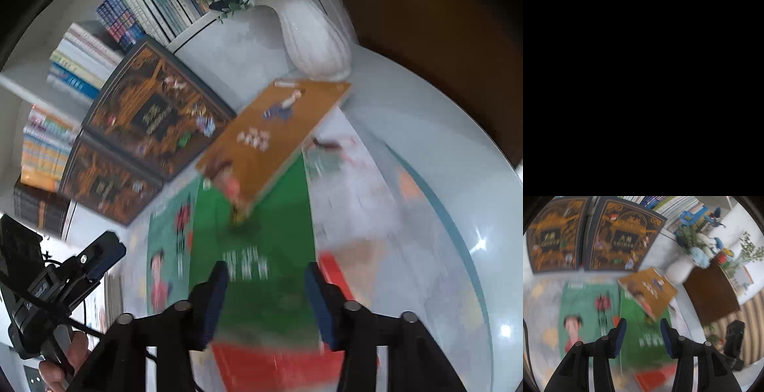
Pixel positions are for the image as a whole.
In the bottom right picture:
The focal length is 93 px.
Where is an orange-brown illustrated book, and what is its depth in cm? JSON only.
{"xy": [651, 292], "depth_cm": 31.2}
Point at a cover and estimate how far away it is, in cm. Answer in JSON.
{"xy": [583, 316], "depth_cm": 18.2}
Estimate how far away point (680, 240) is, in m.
0.288
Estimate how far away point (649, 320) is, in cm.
24.8
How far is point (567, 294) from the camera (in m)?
0.185
